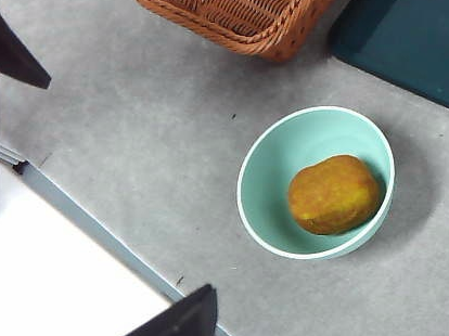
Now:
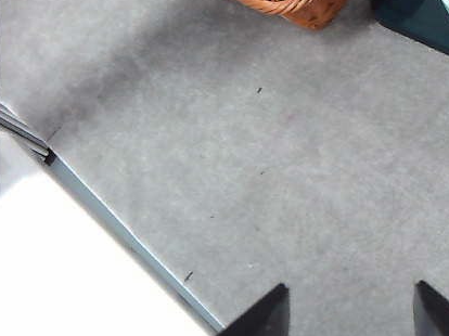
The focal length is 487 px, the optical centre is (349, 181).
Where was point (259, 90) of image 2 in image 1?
[234, 116]
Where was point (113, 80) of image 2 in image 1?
[98, 110]
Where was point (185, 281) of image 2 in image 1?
[177, 284]
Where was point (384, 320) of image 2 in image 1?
[348, 305]
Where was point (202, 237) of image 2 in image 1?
[190, 246]
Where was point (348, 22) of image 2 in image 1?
[308, 56]
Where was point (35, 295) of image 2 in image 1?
[39, 305]
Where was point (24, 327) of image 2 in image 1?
[31, 334]
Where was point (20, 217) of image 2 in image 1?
[18, 237]
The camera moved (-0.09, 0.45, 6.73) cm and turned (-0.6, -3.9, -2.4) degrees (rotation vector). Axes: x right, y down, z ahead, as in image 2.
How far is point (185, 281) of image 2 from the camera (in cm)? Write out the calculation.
Match in image 1: (177, 284)
Lens distortion: small
With the camera's turn undone = (177, 284) rotated by (0.6, 3.9, 2.4) degrees = (210, 270)
Parallax in x = 210 − 185 = 25 px
Pixels from centre = 210 − 349 = -139 px
Depth = (focal length × move right − pixels from centre × move ahead) ÷ parallax = (487 × (-0.09) − (-139) × 6.73) ÷ 25 = (-43.83 − (-935.47)) ÷ 25 = 891.64 ÷ 25 = 35.7 cm
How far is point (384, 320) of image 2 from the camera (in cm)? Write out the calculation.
Match in image 1: (348, 305)
Lens distortion: small
With the camera's turn undone = (348, 305) rotated by (0.6, 3.9, 2.4) degrees = (376, 300)
Parallax in y = 300 − 320 = -20 px
Pixels from centre = 300 − 181 = 119 px
Depth = (focal length × move down − pixels from centre × move ahead) ÷ parallax = (487 × 0.45 − 119 × 6.73) ÷ (-20) = (219.15 − 800.87) ÷ (-20) = -581.72 ÷ (-20) = 29.1 cm
